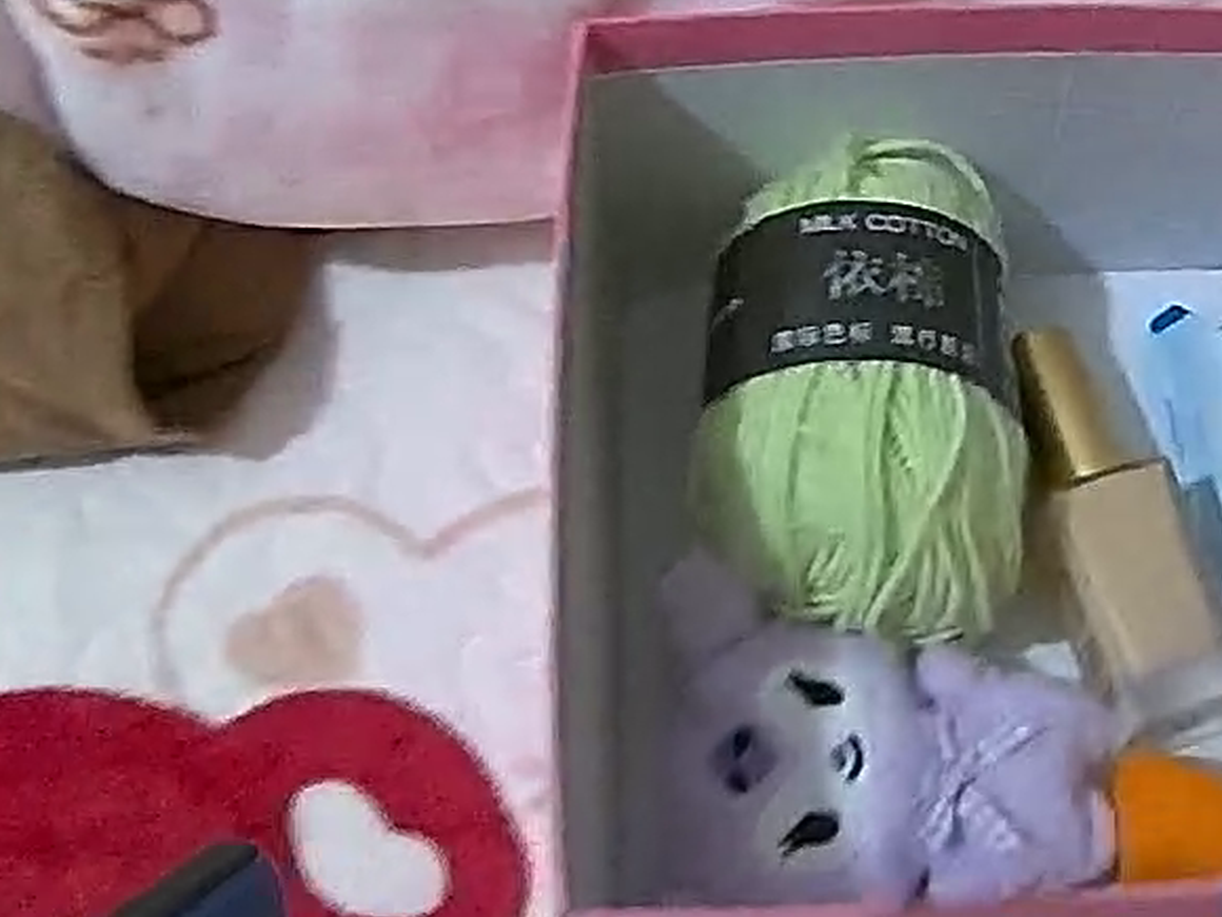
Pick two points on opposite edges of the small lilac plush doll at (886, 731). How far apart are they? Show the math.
Actual span ~ 10.4 cm
Endpoints: (673, 729), (1117, 735)
Span in the image = sqrt((1117 - 673)**2 + (735 - 729)**2) = 444 px
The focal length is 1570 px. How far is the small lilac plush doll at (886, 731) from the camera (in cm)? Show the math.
Distance from the camera = focal length * actual span / span in the image = 1570 * 10.4 / 444 = 36.8 cm
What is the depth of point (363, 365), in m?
0.435
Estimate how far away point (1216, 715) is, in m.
0.387
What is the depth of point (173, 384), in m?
0.432
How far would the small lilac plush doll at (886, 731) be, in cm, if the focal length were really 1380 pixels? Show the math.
Distance from the camera = focal length * actual span / span in the image = 1380 * 10.4 / 444 = 32.3 cm
